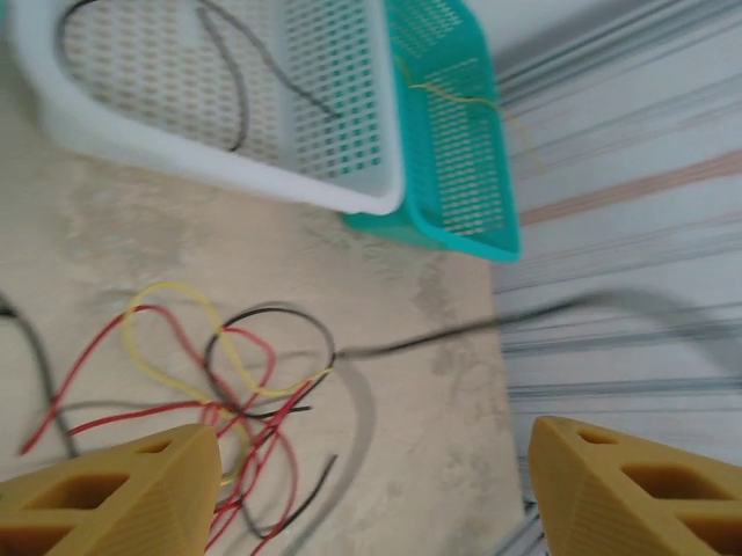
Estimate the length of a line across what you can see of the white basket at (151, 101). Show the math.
Real size: about 25.0 cm
Opposite edges: (41, 107), (394, 107)
Apparent size = 394 - 41 = 353 px
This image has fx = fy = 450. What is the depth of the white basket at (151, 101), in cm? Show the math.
Depth = focal length * real size / apparent size = 450 * 25.0 / 353 = 31.9 cm
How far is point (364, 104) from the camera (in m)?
0.390
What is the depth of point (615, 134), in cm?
71.9
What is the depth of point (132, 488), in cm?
6.7
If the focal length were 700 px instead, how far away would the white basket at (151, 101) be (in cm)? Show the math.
Depth = focal length * real size / apparent size = 700 * 25.0 / 353 = 49.6 cm
